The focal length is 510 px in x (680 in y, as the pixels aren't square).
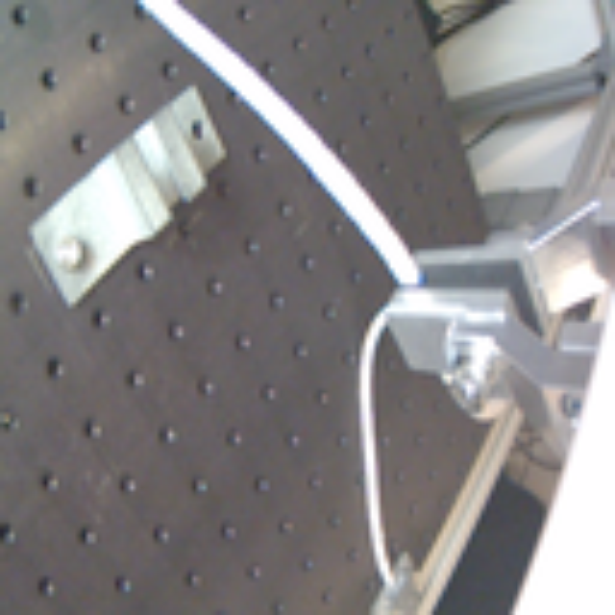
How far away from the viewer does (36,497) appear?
203 mm

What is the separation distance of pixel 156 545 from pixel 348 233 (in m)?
0.174

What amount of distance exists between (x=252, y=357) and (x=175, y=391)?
45mm

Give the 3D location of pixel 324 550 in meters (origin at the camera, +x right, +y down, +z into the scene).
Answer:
(0.012, 0.110, 0.300)

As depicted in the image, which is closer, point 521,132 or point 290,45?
point 290,45

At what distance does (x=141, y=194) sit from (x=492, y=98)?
2.793 ft

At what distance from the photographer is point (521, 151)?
91.5 centimetres

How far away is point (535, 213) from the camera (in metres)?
0.716

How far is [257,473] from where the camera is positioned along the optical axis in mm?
271

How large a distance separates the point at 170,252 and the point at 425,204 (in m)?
0.188

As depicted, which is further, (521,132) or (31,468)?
(521,132)

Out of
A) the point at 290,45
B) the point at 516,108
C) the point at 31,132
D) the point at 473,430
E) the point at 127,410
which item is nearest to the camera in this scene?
the point at 31,132

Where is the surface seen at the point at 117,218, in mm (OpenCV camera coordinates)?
(-82, -30, 212)

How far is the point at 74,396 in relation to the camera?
0.212 metres

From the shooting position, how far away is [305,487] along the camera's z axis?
0.291 metres

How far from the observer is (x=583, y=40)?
77.4 centimetres

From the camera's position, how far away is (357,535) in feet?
1.042

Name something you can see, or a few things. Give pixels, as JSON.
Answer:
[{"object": "cable", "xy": [305, 141]}]
